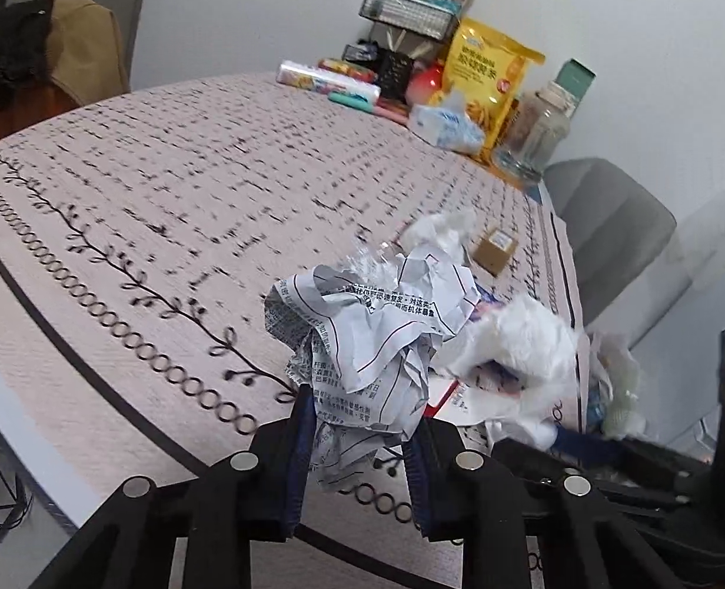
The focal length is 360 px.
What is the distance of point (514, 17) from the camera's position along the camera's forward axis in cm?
76.0

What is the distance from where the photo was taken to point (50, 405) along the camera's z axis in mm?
117

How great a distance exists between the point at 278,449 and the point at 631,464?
0.656 ft

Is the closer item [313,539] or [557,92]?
[313,539]

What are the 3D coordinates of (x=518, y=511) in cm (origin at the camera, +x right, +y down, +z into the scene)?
(3.2, 4.3, 5.8)

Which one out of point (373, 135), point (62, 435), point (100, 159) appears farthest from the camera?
point (373, 135)

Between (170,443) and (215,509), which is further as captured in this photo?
(170,443)

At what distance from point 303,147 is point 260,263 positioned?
224 millimetres

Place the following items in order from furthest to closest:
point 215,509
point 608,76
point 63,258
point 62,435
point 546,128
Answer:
1. point 608,76
2. point 546,128
3. point 63,258
4. point 62,435
5. point 215,509

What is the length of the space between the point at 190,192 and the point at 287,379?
7.33 inches

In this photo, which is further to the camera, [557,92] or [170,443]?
[557,92]

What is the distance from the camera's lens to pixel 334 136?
46.4 cm

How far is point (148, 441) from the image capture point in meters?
0.131

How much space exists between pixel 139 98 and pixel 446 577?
60.3 cm

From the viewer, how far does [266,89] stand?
55.1 cm

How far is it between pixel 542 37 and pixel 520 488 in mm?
1164

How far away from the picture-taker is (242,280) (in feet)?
0.722

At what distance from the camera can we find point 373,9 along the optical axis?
779mm

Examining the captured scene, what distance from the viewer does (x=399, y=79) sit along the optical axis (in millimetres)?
835

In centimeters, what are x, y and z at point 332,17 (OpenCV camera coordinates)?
(-9.4, -92.5, 94.5)

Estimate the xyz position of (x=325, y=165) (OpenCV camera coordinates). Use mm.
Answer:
(-41, -143, 382)

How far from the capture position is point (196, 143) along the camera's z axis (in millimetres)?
332

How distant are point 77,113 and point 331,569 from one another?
534 millimetres
